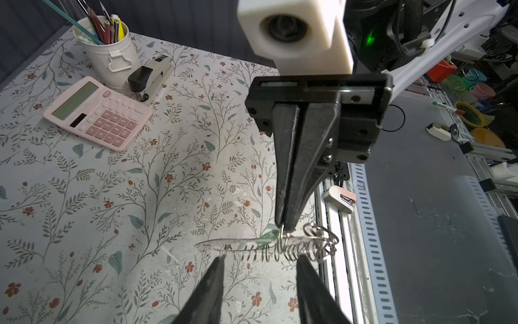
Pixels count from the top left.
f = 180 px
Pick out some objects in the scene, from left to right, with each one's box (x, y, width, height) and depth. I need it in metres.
pink calculator: [44, 76, 108, 75], 0.376 m
white metal bucket: [73, 18, 68, 77], 0.373 m
yellow highlighter: [111, 14, 14, 27], 0.362 m

